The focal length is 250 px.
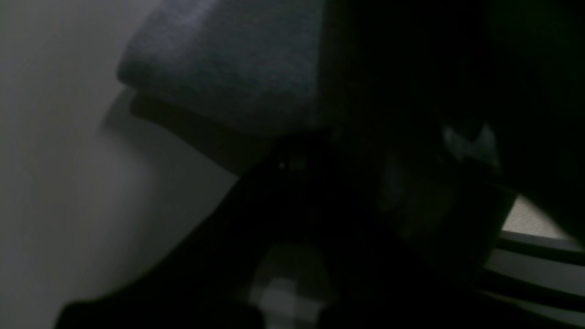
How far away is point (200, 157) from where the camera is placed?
99 millimetres

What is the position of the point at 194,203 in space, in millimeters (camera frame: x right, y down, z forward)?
(-40, 14, 97)

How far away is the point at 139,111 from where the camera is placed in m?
0.09

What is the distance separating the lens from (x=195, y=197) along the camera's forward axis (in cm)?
9.8

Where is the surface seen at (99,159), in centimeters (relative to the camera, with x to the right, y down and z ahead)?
(-7.2, -0.3, 8.9)

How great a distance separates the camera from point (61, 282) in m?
0.09

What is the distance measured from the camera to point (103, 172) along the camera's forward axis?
0.294 ft

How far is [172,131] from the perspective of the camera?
3.79 inches

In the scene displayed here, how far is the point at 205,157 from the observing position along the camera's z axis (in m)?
0.10

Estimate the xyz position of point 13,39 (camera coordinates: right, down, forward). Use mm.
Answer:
(-96, -43, 81)

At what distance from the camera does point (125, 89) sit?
0.09 meters

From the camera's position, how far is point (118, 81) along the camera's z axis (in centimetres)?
9.1
